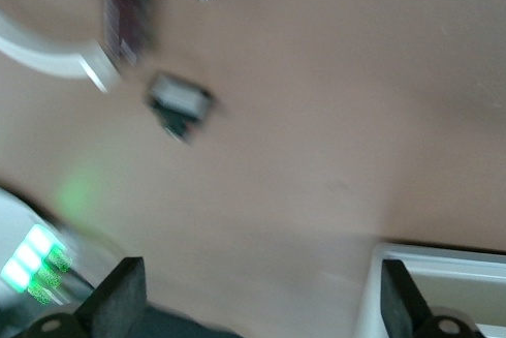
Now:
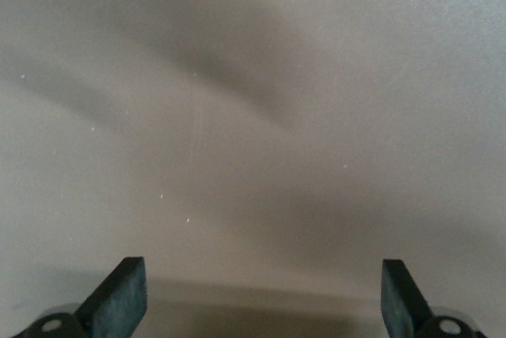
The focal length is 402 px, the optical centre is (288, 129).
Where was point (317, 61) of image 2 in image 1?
out of view
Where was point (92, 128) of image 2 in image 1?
[444, 29]
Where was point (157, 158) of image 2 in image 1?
[490, 50]
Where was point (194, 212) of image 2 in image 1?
[505, 97]
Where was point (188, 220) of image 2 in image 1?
[497, 104]
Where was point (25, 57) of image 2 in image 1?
out of view
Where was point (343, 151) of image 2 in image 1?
out of view
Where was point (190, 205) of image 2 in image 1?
[504, 90]
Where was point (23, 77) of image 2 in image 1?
out of view
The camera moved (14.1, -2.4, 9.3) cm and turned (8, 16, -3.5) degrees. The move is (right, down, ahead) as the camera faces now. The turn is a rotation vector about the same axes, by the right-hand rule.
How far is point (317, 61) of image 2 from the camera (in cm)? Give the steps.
Same point in image 1: out of view, so can't triangulate
Estimated depth ~ 20.3 cm
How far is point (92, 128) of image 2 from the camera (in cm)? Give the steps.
Same point in image 1: (444, 29)
Lens distortion: small
Corrected for the turn = (444, 29) rotated by (-8, -16, 3.5) degrees = (326, 97)
Parallax in x = 326 - 92 = 234 px
Pixels from centre = 326 - 288 = 38 px
Depth = (focal length * move right - pixels from centre * move ahead) / parallax = (402 * 14.1 - 38 * 9.3) / 234 = (5668.2 - 353.4) / 234 = 5314.8 / 234 = 22.7 cm
